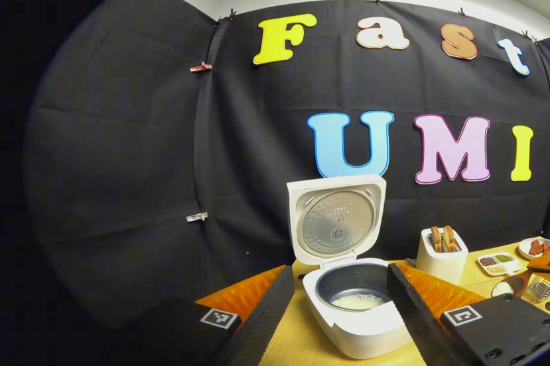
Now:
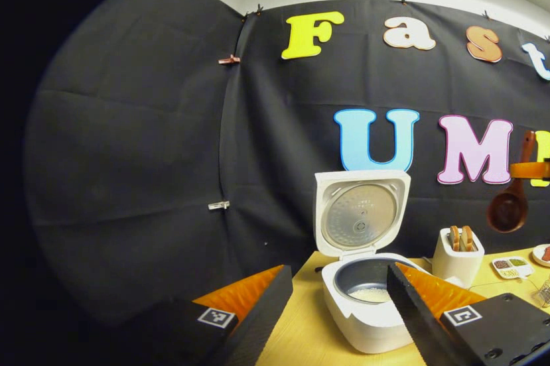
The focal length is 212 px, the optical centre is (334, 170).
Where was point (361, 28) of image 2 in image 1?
[334, 29]
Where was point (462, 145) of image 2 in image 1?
[439, 144]
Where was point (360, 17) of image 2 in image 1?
[333, 19]
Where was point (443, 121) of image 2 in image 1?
[418, 120]
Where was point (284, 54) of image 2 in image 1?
[256, 60]
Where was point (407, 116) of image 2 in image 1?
[381, 118]
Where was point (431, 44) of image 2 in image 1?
[405, 43]
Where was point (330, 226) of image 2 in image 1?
[307, 235]
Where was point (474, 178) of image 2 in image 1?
[452, 176]
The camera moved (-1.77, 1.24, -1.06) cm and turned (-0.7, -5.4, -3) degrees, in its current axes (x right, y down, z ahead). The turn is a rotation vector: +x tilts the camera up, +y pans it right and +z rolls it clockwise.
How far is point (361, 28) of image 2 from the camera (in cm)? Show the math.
Match in image 1: (334, 29)
Lens distortion: too large to triangulate
Estimated depth: about 76.1 cm
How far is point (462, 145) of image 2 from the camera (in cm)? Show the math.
Match in image 1: (439, 144)
Lens distortion: too large to triangulate
Estimated depth: about 73.7 cm
